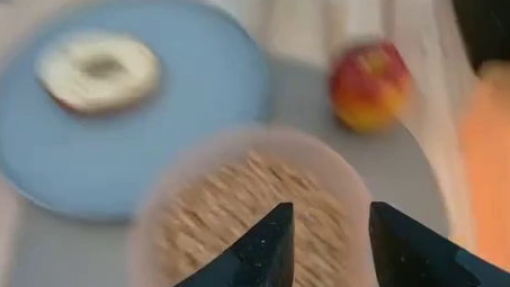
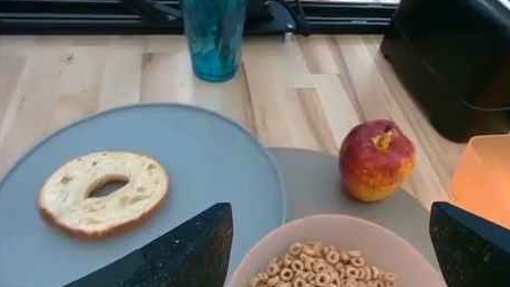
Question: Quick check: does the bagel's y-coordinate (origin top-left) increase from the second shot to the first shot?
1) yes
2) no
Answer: 2) no

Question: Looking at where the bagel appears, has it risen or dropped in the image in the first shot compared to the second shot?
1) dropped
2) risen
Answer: 2) risen

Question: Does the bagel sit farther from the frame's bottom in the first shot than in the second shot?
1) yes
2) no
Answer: 1) yes

